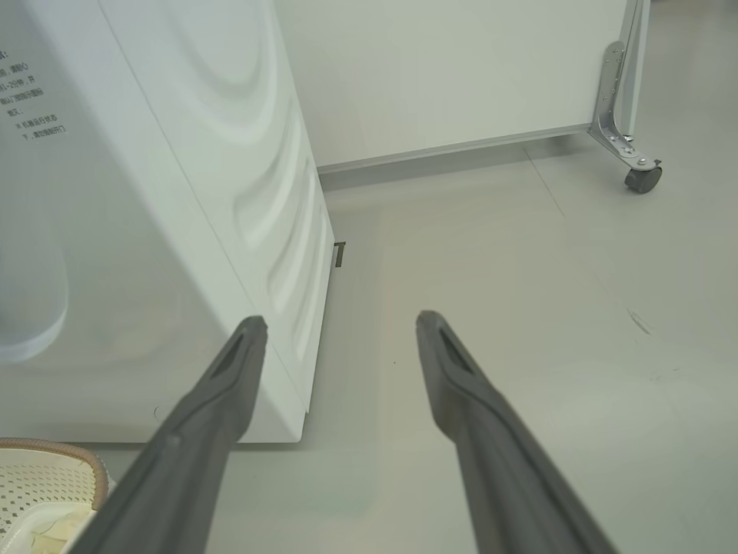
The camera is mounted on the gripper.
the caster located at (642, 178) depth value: 74.1 cm
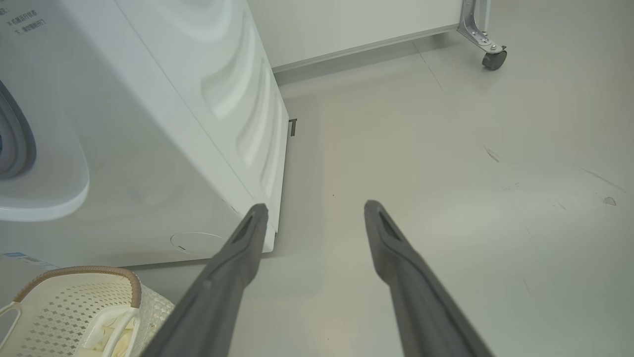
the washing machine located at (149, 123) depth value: 22.7 cm
